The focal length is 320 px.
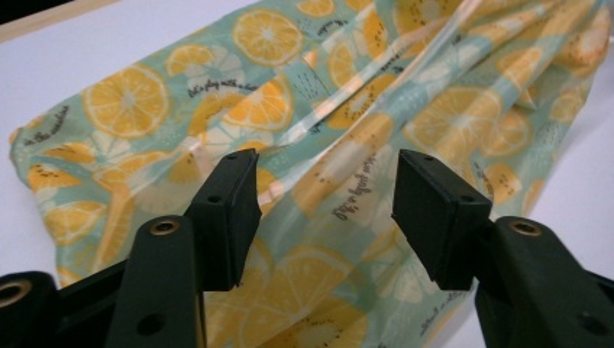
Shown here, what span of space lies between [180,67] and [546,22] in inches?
8.88

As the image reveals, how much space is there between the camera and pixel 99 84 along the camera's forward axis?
0.20 m

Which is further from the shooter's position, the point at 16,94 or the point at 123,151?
the point at 16,94

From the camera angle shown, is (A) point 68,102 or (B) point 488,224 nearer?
(B) point 488,224

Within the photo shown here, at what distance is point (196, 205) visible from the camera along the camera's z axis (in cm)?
7.4

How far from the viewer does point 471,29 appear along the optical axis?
0.540ft

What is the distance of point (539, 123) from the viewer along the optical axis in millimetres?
192

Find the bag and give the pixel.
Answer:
[348,123]

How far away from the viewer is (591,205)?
185 millimetres

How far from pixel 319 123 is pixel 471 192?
129mm

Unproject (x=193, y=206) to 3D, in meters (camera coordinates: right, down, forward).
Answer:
(-0.027, 0.008, 0.074)

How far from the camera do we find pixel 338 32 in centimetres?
20.2

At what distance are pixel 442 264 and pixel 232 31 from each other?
0.22 metres

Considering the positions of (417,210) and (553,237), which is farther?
(417,210)

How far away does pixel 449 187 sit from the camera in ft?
0.26

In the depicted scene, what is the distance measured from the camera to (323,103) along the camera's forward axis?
0.658ft

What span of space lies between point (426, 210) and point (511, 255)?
2.7 cm

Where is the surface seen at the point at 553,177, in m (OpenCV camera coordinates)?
(0.156, 0.002, 0.197)
